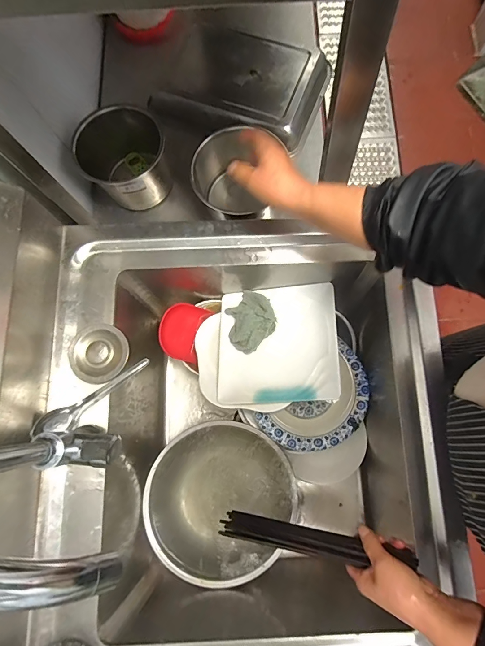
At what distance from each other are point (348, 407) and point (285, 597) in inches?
12.81

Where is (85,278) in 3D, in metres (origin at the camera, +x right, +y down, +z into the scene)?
(-0.231, -0.064, 0.545)

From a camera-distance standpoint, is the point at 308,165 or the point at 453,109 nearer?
the point at 308,165

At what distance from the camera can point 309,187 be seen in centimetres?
41.0

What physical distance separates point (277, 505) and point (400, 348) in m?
0.336

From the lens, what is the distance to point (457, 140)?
1.427 metres

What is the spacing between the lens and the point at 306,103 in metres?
0.692

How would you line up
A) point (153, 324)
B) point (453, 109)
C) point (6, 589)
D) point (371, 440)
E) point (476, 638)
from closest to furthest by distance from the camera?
1. point (6, 589)
2. point (476, 638)
3. point (371, 440)
4. point (153, 324)
5. point (453, 109)

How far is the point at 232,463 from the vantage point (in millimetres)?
596

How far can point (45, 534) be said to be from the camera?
1.481 ft

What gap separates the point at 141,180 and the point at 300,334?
15.70 inches

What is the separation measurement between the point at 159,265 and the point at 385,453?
0.503 meters

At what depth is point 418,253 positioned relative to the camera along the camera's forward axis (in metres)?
0.339

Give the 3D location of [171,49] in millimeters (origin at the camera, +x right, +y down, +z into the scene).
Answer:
(-135, -541, 729)

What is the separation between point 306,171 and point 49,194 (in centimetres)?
48.4

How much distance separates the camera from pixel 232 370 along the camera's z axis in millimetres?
621

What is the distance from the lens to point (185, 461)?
62.3cm

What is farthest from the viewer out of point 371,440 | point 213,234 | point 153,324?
point 153,324

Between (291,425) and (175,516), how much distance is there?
0.846ft

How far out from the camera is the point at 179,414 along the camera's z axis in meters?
0.745

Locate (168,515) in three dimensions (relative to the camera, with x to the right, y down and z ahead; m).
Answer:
(-0.124, 0.336, 0.593)

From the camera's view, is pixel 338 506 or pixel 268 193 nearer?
pixel 268 193

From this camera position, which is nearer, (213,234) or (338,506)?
(213,234)
